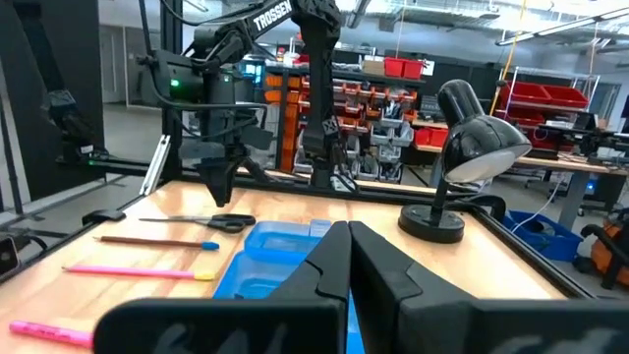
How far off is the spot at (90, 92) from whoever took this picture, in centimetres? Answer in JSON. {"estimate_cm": 263.4}
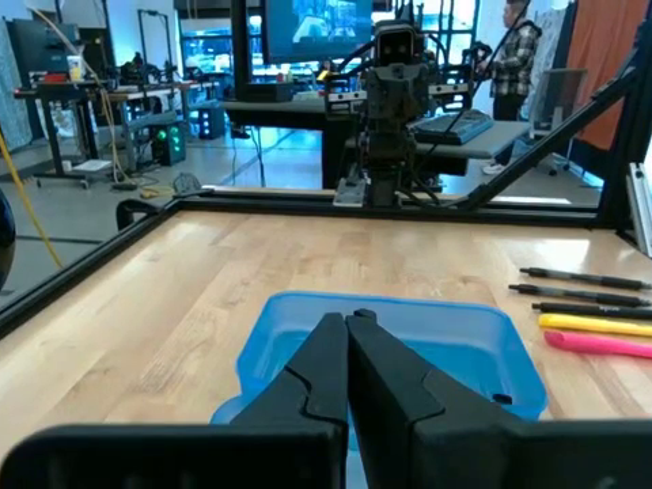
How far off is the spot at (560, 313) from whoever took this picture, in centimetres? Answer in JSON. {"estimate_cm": 47.5}
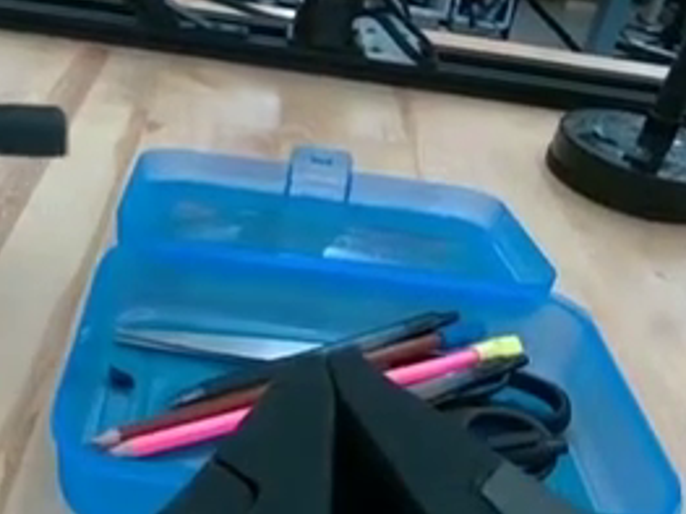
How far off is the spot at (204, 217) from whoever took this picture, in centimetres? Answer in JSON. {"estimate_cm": 46.0}
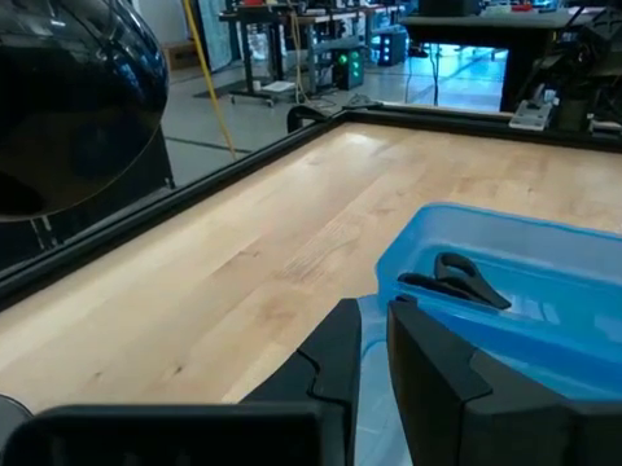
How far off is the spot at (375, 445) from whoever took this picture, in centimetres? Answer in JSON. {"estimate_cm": 22.0}
